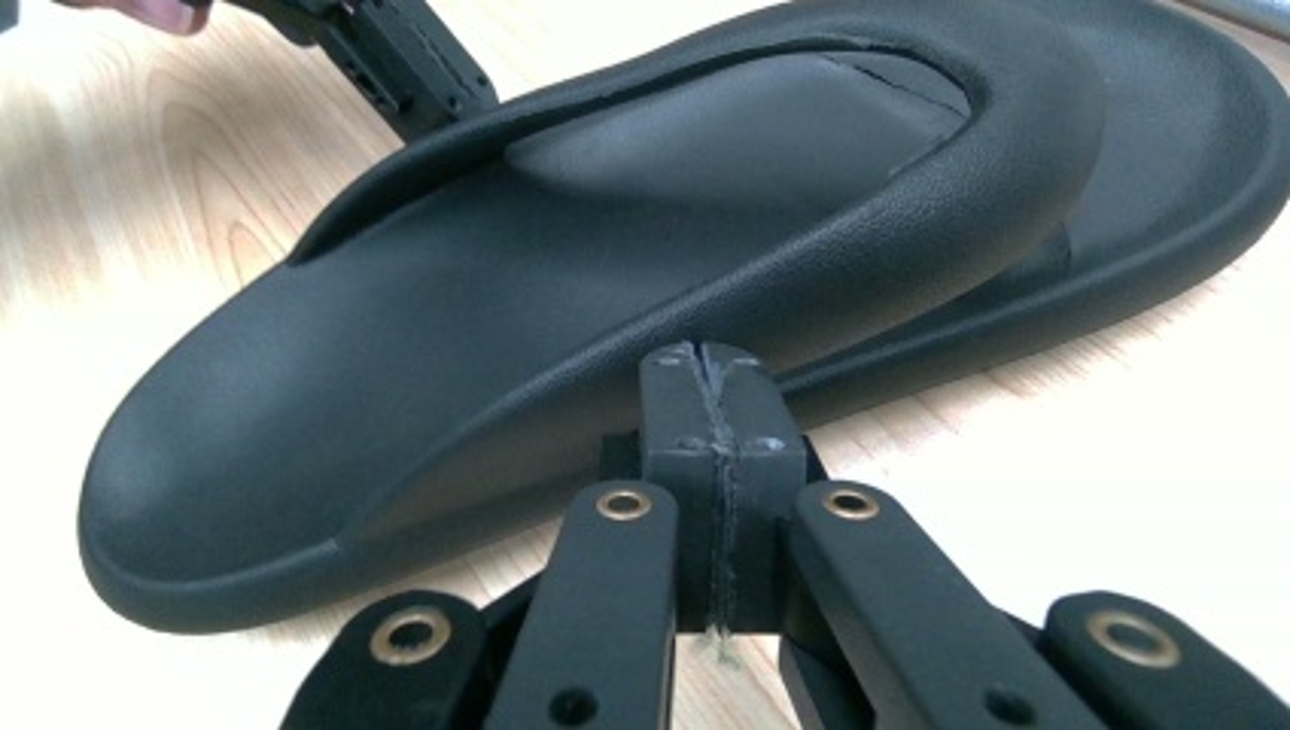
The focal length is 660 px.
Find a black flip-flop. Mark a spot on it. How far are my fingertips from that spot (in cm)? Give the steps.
Where the fingertips would meet: pixel (695, 415), depth ≈ 11.2 cm
Black flip-flop: pixel (771, 190), depth ≈ 15.9 cm
Ahead = object depth - fingertip depth = 15.9 - 11.2 = 4.7 cm
Right of the fingertips ≈ 2.2 cm
Down from the fingertips ≈ -5.1 cm
Distance = sqrt(ahead^2 + right^2 + down^2) = sqrt(4.7^2 + 2.2^2 + (-5.1)^2) = 7.3 cm
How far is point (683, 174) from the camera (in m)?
0.167
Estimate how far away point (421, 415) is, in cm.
15.1
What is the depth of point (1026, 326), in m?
0.136
